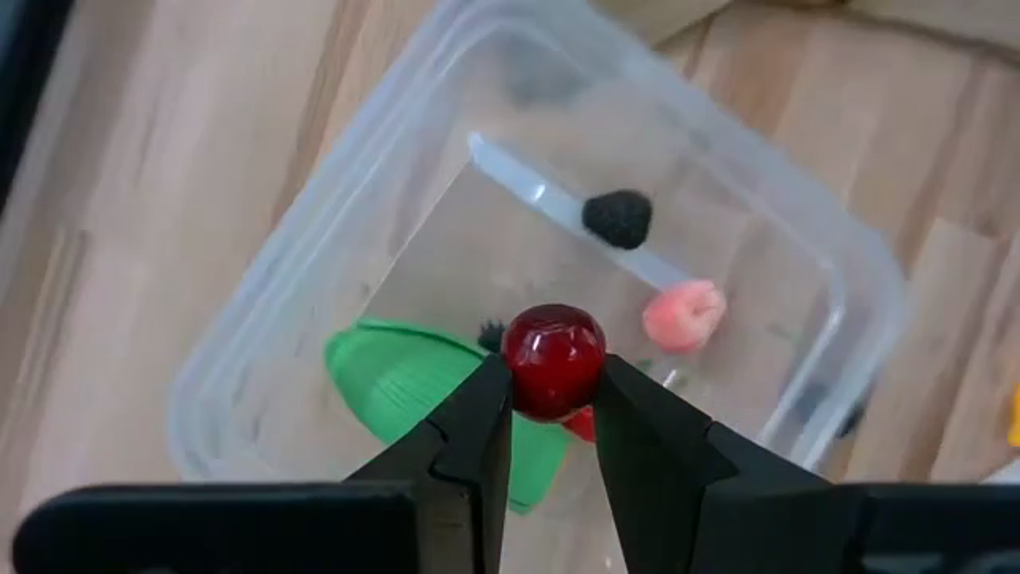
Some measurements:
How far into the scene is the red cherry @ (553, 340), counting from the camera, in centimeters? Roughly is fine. approximately 10 centimeters
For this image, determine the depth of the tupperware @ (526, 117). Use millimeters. approximately 209 millimeters
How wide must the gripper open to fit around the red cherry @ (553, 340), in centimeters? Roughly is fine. approximately 2 centimeters
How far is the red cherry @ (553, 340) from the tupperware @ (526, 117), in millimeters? approximately 138 millimeters
